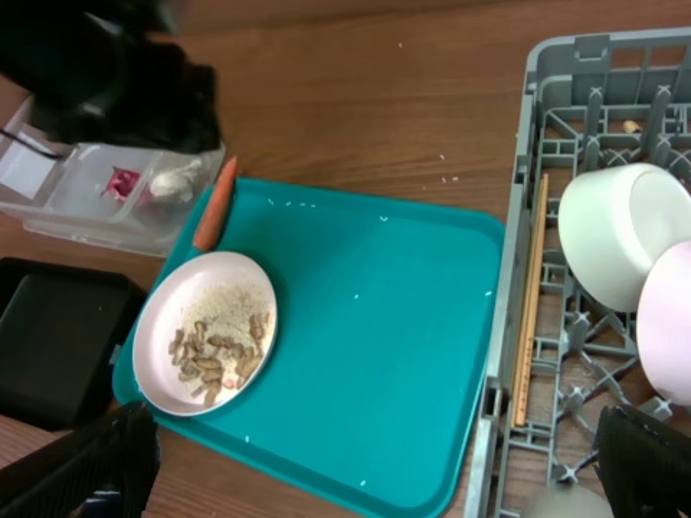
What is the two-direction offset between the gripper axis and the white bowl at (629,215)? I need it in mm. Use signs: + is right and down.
[174, 37]
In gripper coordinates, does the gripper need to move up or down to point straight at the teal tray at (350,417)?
down
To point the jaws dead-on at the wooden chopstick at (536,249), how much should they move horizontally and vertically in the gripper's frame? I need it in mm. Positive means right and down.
[147, 106]
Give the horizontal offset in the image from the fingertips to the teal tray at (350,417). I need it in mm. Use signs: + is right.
-28
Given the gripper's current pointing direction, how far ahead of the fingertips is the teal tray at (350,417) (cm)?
27.0
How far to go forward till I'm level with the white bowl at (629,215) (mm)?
236
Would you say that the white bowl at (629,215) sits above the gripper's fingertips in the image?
yes
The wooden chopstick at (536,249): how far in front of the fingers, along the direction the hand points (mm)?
333
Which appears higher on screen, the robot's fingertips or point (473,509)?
the robot's fingertips
